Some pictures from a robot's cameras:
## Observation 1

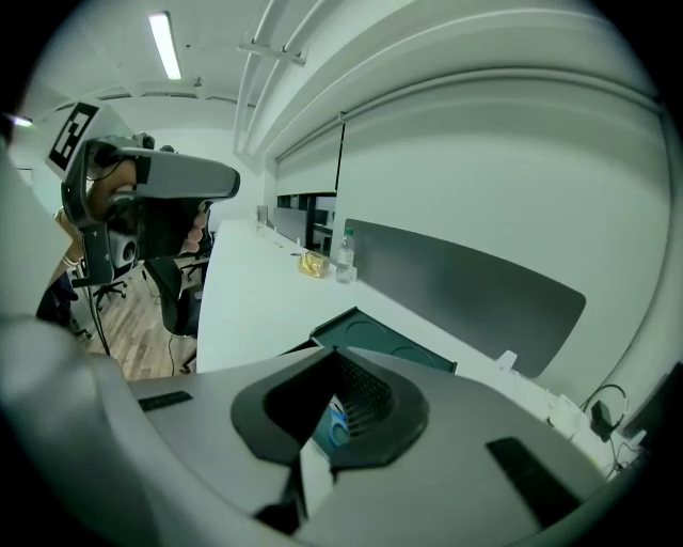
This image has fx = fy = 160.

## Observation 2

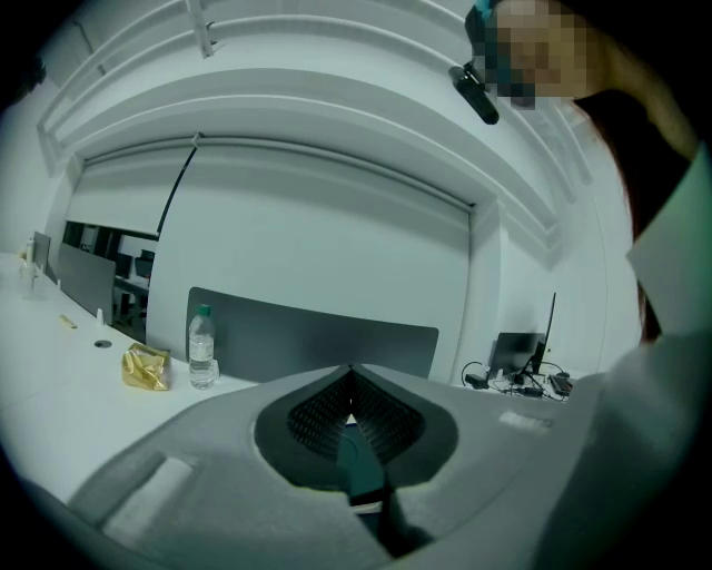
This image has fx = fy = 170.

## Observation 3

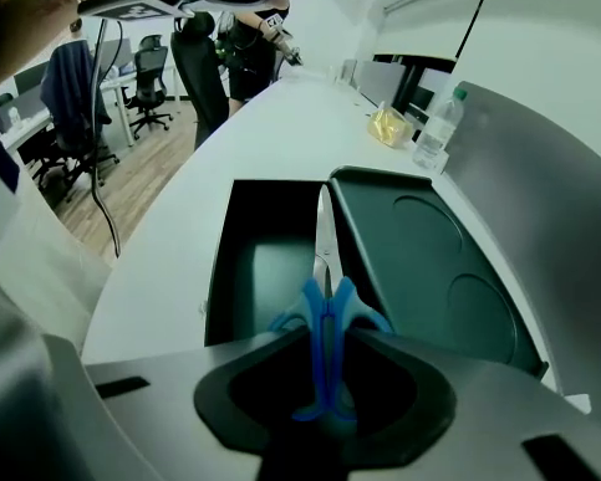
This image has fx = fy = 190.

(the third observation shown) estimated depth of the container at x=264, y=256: 20.0 centimeters
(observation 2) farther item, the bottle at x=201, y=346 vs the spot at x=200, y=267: the spot at x=200, y=267
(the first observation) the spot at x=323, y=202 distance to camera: 195.0 centimeters
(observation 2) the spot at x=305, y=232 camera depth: 73.7 centimeters
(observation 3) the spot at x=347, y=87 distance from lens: 125.3 centimeters
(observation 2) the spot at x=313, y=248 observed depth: 74.2 centimeters
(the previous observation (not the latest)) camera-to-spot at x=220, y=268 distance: 64.4 centimeters
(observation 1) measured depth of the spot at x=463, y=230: 55.2 centimeters
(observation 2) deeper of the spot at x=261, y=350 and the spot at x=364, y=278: the spot at x=364, y=278
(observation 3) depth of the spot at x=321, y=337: 9.6 centimeters
